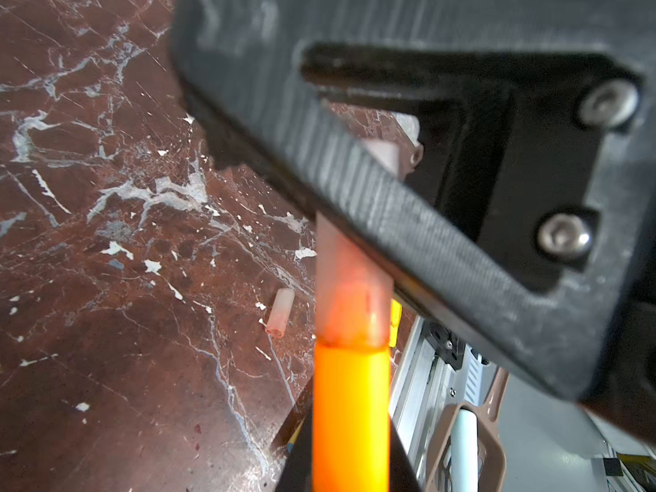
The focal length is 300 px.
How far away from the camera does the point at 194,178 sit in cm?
26.6

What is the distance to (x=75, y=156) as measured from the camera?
21.9cm

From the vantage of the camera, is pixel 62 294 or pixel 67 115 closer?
pixel 62 294

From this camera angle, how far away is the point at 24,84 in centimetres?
21.9

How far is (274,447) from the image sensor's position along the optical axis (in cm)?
21.6

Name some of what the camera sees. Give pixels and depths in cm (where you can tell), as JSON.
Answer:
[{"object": "orange pen", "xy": [351, 423], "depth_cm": 5.5}, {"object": "translucent pinkish pen cap", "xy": [351, 279]}]

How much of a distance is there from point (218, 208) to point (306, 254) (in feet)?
0.30

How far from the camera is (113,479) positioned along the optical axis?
6.48 inches

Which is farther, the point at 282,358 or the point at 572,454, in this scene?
the point at 572,454

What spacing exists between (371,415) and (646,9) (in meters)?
0.08

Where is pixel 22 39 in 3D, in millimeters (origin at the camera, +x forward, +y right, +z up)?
(230, -214, 136)

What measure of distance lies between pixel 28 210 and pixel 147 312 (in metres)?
0.09

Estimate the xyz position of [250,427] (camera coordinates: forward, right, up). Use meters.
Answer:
(0.212, -0.052, -0.117)

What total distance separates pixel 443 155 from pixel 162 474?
21.3cm

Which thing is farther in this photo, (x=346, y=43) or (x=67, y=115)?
(x=67, y=115)

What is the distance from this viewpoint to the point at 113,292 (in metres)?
0.20

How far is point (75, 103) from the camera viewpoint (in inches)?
9.20

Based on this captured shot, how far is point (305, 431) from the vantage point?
0.08m
